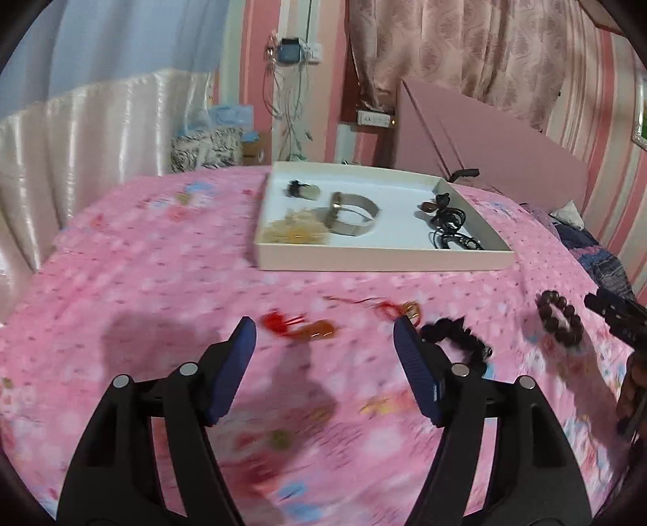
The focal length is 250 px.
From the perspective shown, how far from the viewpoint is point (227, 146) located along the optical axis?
628 millimetres

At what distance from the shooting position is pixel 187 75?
53.9 cm

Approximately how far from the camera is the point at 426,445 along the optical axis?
0.12 metres

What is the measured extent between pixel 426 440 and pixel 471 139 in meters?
1.25

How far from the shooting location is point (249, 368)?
164 millimetres

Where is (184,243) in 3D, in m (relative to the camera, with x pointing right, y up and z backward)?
(-0.162, 0.017, -0.260)

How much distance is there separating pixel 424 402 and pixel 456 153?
1.20 m

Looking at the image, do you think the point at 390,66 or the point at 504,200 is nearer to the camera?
the point at 504,200

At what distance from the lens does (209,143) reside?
1.967 feet

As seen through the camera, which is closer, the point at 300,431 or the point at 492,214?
the point at 300,431

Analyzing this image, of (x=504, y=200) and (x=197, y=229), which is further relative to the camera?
(x=504, y=200)

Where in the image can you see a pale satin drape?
[81,121]

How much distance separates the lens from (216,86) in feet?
2.62

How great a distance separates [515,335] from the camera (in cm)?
19.9

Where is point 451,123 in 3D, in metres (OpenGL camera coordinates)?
(0.582, 0.613, -0.904)

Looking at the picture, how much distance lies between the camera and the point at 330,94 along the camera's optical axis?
89.2cm

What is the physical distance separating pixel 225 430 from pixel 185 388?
0.10m

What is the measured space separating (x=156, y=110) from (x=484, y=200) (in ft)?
2.49
